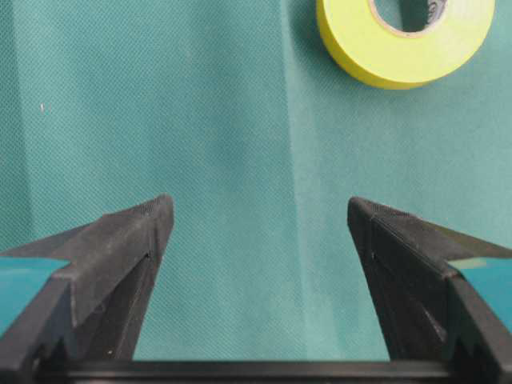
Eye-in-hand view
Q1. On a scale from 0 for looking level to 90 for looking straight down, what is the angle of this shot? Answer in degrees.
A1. 85°

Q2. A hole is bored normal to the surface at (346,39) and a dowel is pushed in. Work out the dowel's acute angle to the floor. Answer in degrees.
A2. 89°

